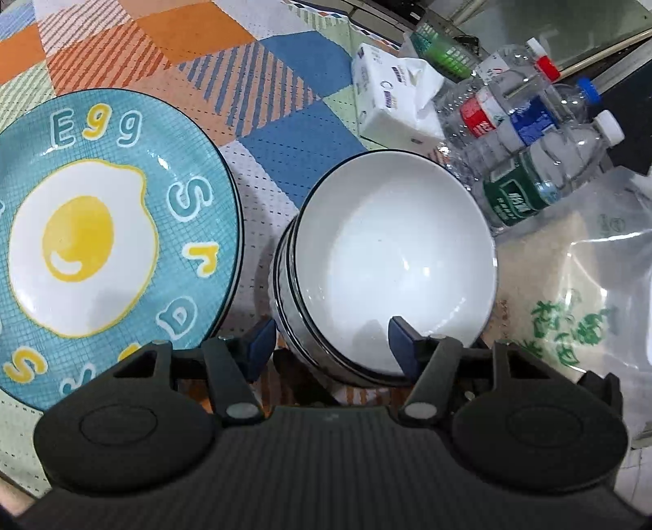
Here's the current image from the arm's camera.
what is distance between point (501,263) and point (440,436)
Answer in centimeters. Just the number.
25.1
What distance separates point (440,436) from the camera in centimeters? Just the number.
5.2
depth of point (278,115)
Answer in centimeters. Just the number.
27.3
point (76,182) further from lens than point (171,98)
(yes/no)
no
